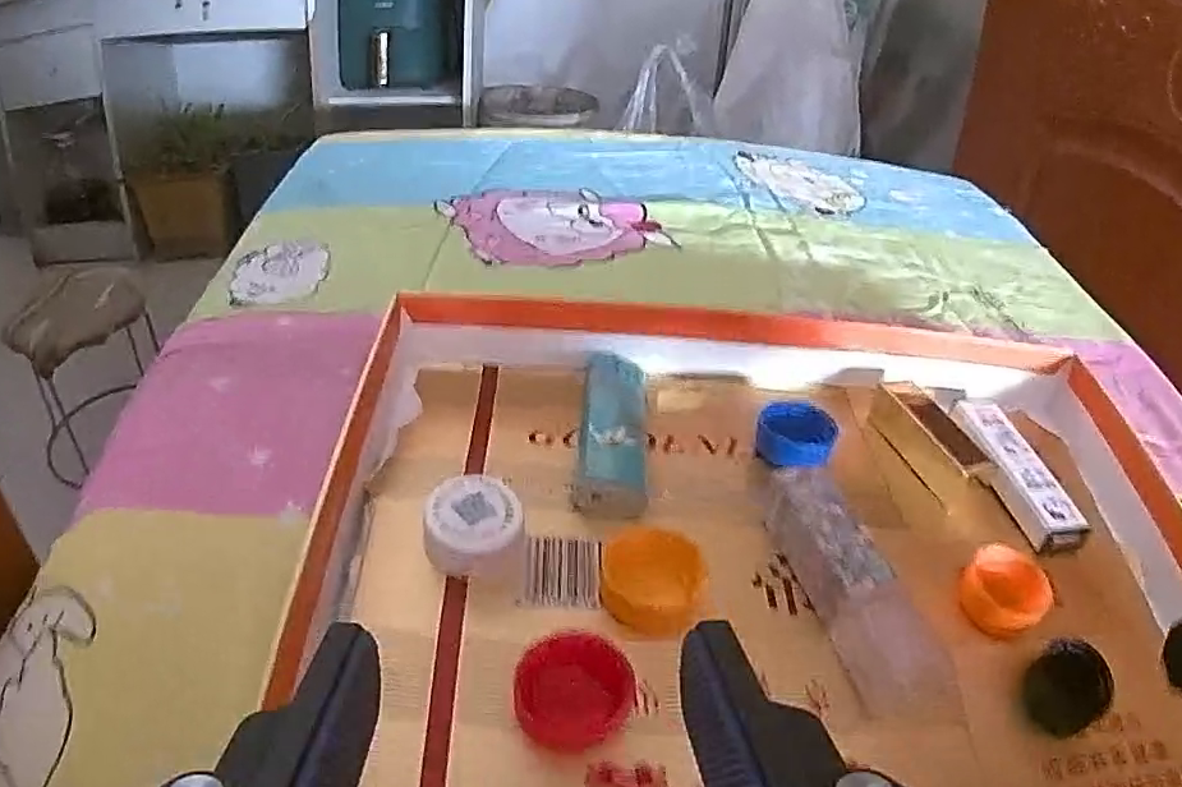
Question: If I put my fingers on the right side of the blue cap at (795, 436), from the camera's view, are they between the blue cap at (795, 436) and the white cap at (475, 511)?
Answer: no

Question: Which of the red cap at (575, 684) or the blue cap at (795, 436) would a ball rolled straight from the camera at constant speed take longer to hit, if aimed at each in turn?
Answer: the blue cap

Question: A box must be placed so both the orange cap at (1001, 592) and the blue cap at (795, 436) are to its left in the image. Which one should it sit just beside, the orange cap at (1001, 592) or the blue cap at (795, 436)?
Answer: the orange cap

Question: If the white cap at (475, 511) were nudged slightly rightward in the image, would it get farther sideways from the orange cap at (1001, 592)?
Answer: no

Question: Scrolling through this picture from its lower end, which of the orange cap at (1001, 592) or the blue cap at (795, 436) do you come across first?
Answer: the orange cap

